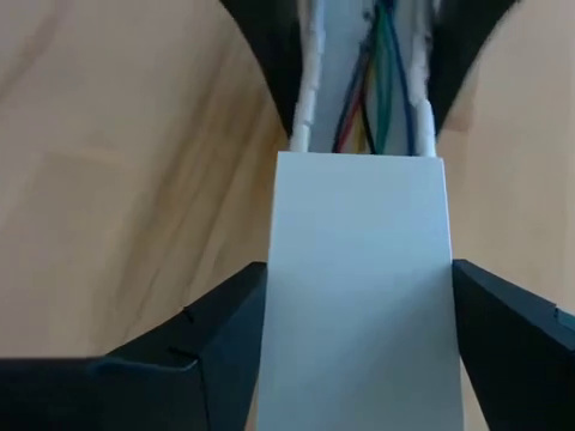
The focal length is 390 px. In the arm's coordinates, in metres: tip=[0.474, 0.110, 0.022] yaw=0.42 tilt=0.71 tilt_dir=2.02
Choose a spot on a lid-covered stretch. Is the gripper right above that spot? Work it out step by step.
Lid-covered stretch: pixel (294, 298)
Going straight down, the gripper lands at: (372, 282)
Gap right in the picture ≈ -0.020 m
Gap up in the picture ≈ -0.008 m
Picture right, in the arm's axes = (cos(yaw), sin(yaw)) = (cos(0.42), sin(0.42)) = (0.913, 0.408)
Picture up, in the arm's axes = (-sin(yaw), cos(yaw)) = (-0.408, 0.913)
Move = gap right · picture right + gap up · picture up = -0.020 · (0.913, 0.408) + (-0.008) · (-0.408, 0.913) = (-0.015, -0.015) m
New position = tip + move = (0.474, 0.110) + (-0.015, -0.015) = (0.459, 0.095) m
Length of the move = √((-0.015)² + (-0.015)²) = 0.021 m
Lined up (within 0.02 m)? 0.021 ≥ 0.02, so no
